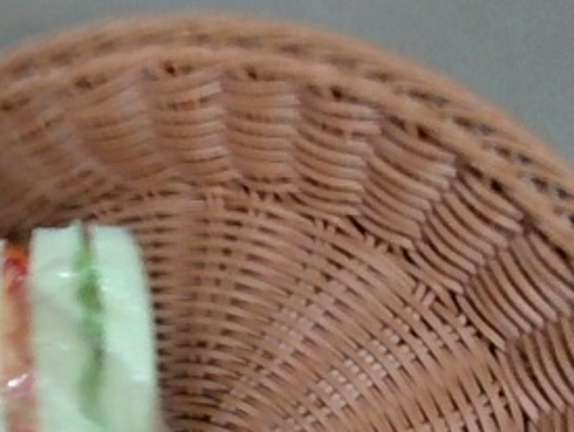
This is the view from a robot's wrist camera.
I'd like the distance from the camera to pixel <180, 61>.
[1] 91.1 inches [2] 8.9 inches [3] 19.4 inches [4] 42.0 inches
[2]
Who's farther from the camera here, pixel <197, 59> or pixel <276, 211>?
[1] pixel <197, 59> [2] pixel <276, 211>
[2]
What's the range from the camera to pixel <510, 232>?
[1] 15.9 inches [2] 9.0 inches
[2]
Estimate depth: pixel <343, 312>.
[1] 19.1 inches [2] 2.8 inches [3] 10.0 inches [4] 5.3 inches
[3]
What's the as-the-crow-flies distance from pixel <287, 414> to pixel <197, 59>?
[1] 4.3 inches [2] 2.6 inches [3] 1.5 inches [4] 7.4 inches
[1]
